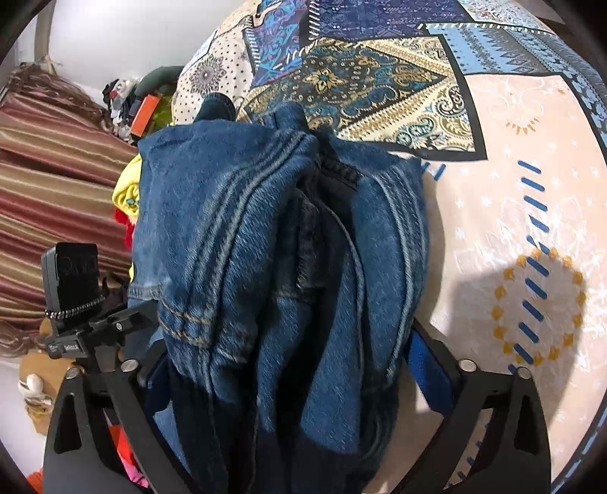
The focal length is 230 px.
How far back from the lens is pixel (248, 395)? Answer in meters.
Approximately 0.073 meters.
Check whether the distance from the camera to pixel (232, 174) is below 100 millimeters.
Yes.
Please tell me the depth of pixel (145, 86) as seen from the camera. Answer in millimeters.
Roughly 957 millimeters from the viewpoint.
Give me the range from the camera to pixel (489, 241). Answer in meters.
0.084 meters or so.
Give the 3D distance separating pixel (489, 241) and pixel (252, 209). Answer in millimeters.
Looks like 107 millimeters.
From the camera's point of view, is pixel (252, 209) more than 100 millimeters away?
No.
